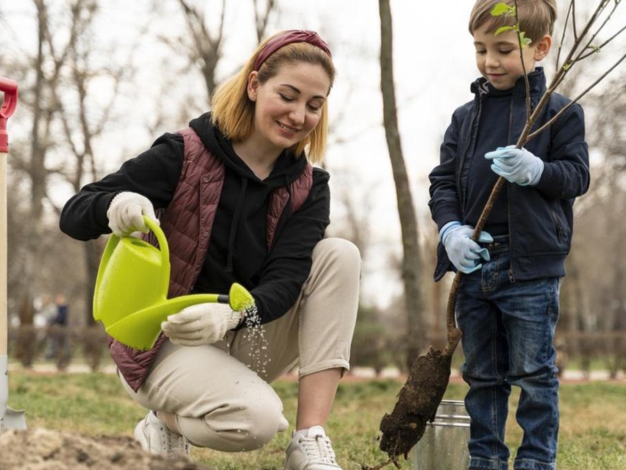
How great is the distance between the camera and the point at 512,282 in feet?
8.84

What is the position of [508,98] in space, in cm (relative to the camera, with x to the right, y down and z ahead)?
(69, -48, 294)

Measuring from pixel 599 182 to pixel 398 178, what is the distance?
469 inches

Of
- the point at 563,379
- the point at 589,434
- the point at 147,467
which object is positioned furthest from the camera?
the point at 563,379

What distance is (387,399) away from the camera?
6535 millimetres

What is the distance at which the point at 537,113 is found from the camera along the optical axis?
2.66m

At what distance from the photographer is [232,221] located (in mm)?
2641

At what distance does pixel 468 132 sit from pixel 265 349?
104cm

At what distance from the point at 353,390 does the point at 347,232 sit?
2639 cm

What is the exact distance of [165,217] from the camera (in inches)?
105

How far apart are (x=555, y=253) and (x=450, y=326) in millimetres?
423

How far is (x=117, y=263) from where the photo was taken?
7.59ft

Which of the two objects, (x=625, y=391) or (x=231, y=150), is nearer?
(x=231, y=150)

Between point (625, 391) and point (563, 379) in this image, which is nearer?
point (625, 391)

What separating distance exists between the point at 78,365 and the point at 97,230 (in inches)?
420

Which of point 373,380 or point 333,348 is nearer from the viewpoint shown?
point 333,348

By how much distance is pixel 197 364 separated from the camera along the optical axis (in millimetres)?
2511

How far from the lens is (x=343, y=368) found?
2680 mm

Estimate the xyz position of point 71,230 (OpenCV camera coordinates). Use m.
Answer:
(-0.71, -0.01, 2.50)

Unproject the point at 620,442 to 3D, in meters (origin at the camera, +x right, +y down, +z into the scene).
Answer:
(1.49, 1.01, 4.07)

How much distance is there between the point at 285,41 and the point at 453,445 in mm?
1444

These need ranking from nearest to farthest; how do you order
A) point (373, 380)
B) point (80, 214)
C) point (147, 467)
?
point (147, 467) < point (80, 214) < point (373, 380)

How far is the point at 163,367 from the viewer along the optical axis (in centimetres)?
257
